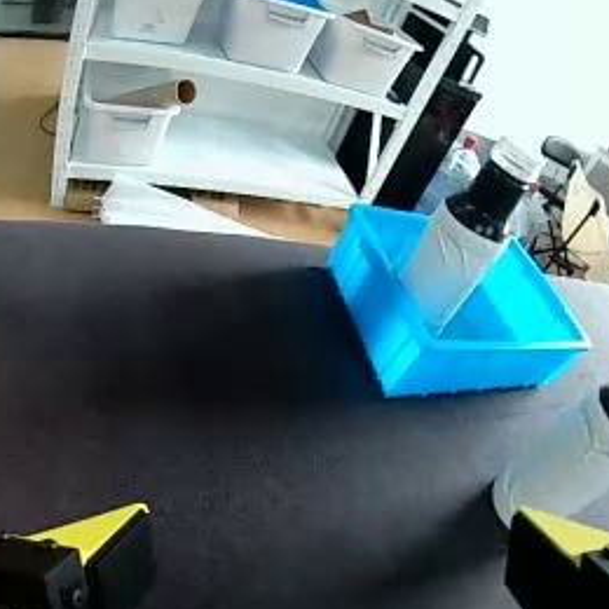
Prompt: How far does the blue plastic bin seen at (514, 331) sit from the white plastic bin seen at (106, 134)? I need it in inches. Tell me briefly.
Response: Approximately 52.4 inches.

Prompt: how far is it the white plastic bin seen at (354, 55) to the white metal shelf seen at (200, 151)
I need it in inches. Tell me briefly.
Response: approx 25.4 inches

